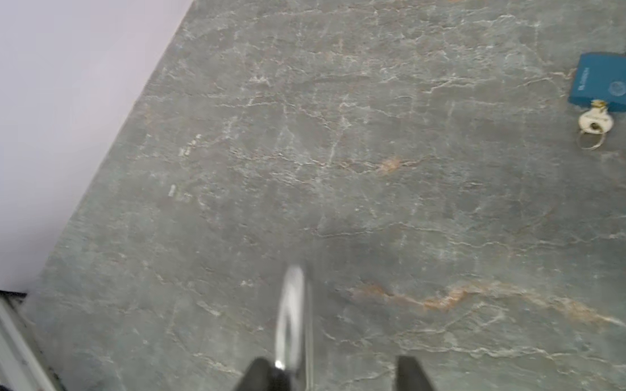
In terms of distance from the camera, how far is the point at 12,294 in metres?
0.590

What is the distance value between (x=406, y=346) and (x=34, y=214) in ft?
1.807

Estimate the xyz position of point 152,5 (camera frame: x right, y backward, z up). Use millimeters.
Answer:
(-251, -595, 282)

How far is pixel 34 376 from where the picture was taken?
0.486 m

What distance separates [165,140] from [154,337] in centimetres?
22.5

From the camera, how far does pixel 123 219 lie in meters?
0.496

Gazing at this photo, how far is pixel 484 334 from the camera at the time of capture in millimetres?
264

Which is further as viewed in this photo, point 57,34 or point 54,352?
point 57,34

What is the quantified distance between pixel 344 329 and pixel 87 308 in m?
0.333

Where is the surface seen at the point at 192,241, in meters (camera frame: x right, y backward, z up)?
(-0.129, -0.427, -0.045)

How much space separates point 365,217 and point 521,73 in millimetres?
170

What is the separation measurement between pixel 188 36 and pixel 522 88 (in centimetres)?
45.9

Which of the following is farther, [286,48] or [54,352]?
[54,352]

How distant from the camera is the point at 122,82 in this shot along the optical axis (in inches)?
23.51

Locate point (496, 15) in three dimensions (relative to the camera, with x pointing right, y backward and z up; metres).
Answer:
(0.165, -0.323, 0.152)

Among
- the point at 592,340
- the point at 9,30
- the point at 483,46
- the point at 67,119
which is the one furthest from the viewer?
the point at 67,119

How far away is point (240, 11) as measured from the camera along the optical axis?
511 millimetres

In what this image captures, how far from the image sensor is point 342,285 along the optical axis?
0.325 m

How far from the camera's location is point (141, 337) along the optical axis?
1.384ft

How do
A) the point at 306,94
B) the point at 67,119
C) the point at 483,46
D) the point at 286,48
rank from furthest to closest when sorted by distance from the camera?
the point at 67,119 > the point at 286,48 > the point at 306,94 > the point at 483,46

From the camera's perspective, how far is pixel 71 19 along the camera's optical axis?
0.525 metres

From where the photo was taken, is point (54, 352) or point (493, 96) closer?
point (493, 96)

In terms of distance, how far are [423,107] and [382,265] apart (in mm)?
135
